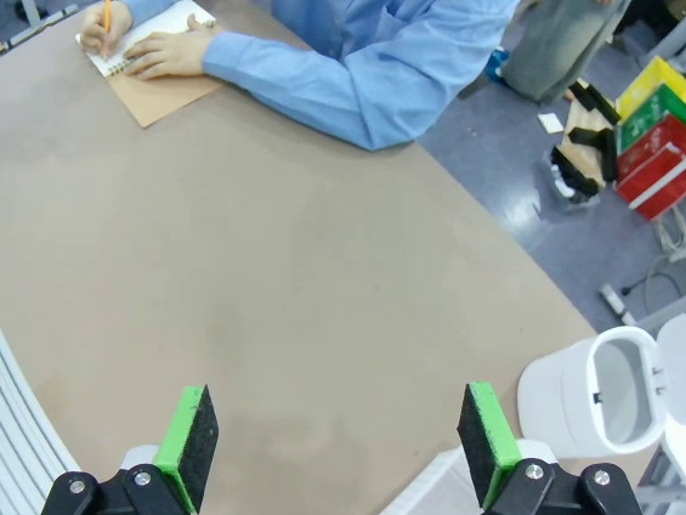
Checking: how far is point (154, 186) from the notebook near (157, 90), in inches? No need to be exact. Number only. 7
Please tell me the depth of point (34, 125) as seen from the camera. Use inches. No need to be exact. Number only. 20
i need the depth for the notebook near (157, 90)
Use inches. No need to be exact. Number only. 23
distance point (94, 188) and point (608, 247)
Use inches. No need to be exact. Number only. 79
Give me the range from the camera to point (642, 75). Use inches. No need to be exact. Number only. 79
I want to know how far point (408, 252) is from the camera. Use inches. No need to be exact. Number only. 21
